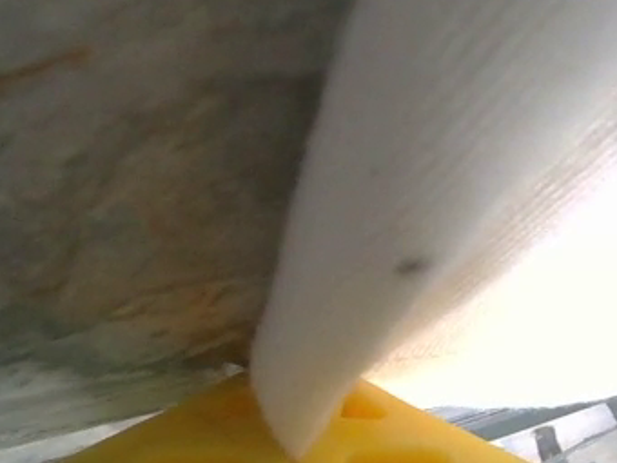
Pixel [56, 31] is 0.0 centimeters above the countertop.
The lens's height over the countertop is 3.0 centimeters.
